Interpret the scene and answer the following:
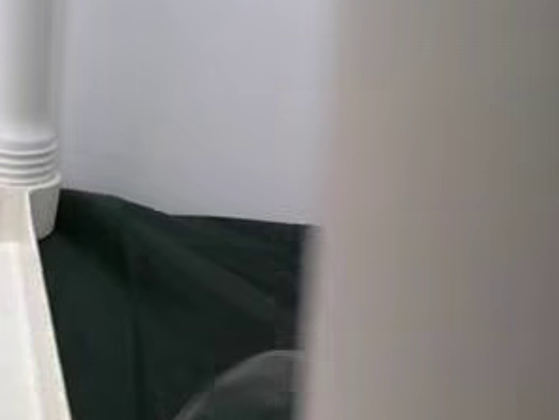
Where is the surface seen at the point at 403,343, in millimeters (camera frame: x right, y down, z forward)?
(9, 10, 56)

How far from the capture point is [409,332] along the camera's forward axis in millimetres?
56

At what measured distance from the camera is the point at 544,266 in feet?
0.162

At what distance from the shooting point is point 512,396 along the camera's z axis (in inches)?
1.96

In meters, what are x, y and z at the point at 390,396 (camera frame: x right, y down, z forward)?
(0.008, 0.014, 0.056)

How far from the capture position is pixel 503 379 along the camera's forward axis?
50 millimetres

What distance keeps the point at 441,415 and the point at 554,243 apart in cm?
1.5

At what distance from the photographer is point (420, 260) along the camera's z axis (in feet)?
0.186

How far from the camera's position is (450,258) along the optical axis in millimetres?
55

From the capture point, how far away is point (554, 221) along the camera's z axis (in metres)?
0.049

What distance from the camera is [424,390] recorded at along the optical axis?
54mm

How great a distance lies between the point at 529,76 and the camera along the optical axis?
0.169 ft

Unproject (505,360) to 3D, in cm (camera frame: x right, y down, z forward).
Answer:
(1.5, 1.0, 5.0)
